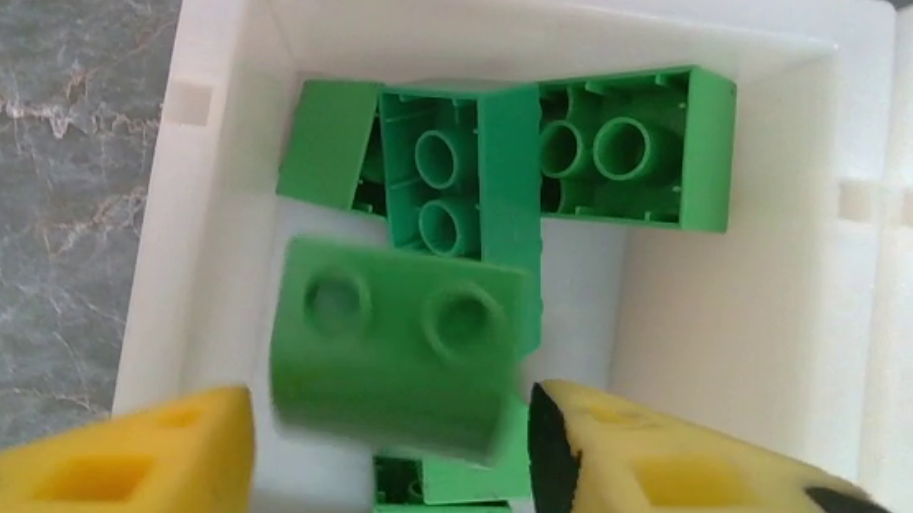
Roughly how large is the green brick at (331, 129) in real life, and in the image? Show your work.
Real size ~ 2.9 cm
Opposite edges: (331, 81), (331, 207)
Apparent size = 207 - 81 = 126 px
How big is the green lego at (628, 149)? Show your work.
Real size ~ 3.6 cm
Opposite edges: (541, 149), (732, 149)
Apparent size = 732 - 541 = 191 px
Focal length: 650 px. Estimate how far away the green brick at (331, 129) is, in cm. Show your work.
Distance from the camera = focal length * real size / apparent size = 650 * 2.9 / 126 = 15.0 cm
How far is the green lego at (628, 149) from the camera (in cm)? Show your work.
Distance from the camera = focal length * real size / apparent size = 650 * 3.6 / 191 = 12.3 cm
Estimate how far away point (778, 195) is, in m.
0.12
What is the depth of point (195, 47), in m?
0.11
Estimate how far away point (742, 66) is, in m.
0.12
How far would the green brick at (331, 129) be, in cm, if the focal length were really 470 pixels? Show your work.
Distance from the camera = focal length * real size / apparent size = 470 * 2.9 / 126 = 10.8 cm
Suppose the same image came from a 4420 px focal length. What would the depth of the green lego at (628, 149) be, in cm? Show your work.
Distance from the camera = focal length * real size / apparent size = 4420 * 3.6 / 191 = 83.3 cm
